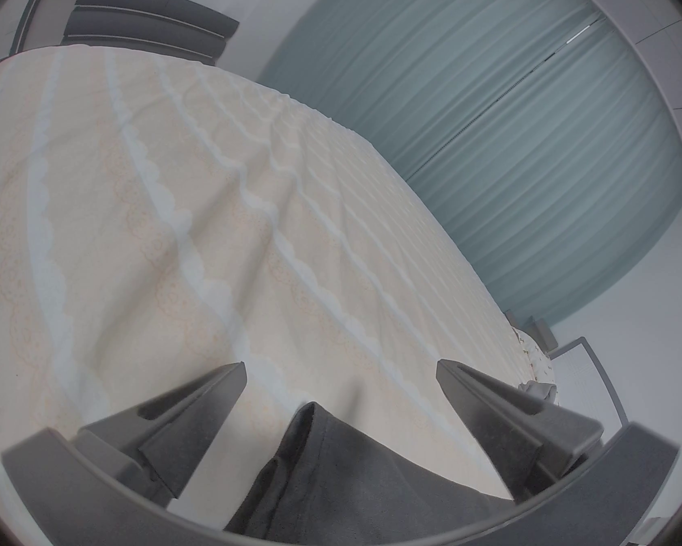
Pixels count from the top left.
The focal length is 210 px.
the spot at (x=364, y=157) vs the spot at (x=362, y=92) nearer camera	spot at (x=364, y=157)
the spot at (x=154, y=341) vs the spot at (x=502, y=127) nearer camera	spot at (x=154, y=341)
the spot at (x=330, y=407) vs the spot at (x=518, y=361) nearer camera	spot at (x=330, y=407)
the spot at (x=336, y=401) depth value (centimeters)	12.3
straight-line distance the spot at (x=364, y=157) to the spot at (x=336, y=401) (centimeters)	72.1
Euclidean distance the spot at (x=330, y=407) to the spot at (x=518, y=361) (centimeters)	103.1
